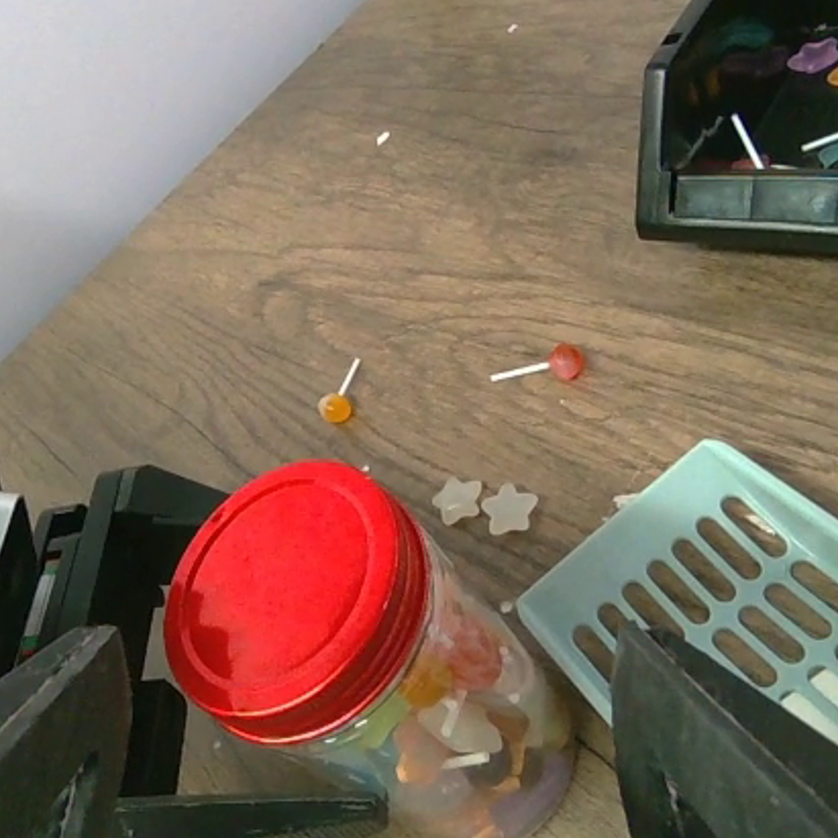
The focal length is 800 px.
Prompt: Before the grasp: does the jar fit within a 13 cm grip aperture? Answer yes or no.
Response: yes

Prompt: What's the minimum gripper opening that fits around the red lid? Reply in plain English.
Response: I'd estimate 6.0 cm.

